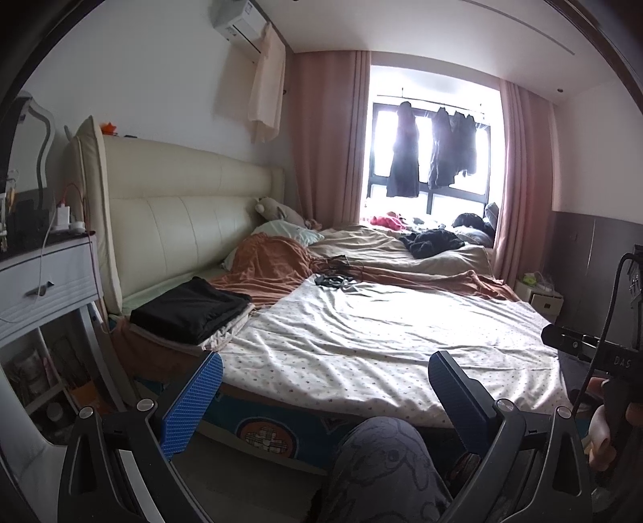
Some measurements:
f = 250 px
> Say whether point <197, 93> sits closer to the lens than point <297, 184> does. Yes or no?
yes
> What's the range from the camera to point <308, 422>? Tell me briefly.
Roughly 0.49 meters from the viewpoint.
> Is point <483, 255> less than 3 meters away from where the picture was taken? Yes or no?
yes
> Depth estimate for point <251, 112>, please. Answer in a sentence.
The camera is 1.26 meters from point <251, 112>.
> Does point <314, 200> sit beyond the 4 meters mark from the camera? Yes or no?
no
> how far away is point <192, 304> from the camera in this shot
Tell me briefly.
Roughly 0.61 meters.
